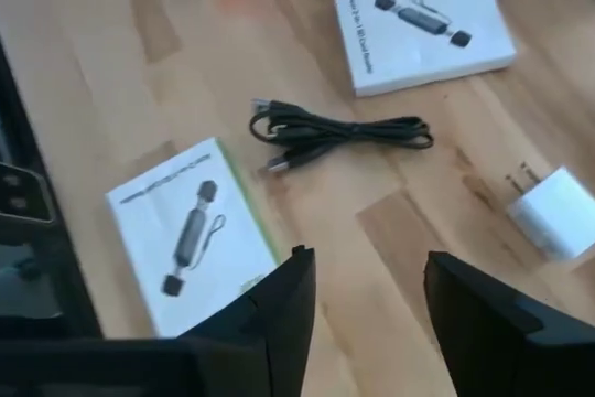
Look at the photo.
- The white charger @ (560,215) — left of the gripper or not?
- No
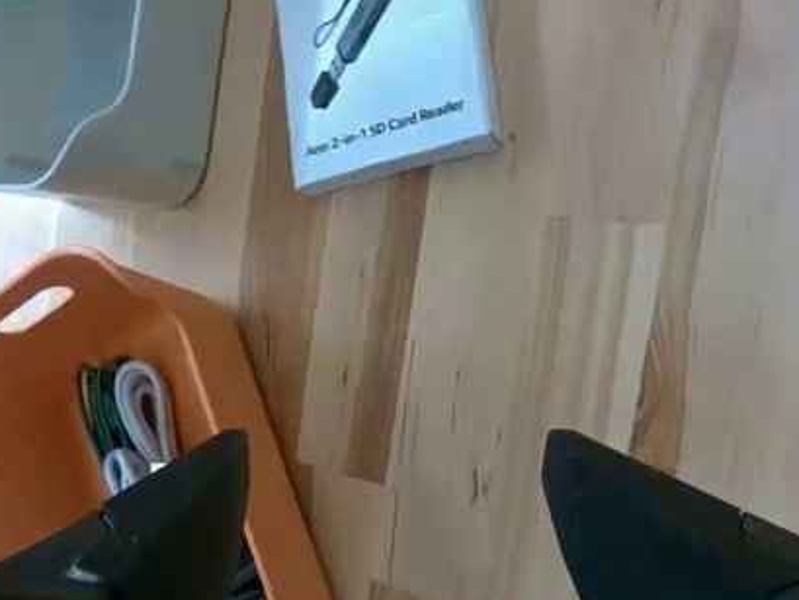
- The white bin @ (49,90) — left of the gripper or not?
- Yes
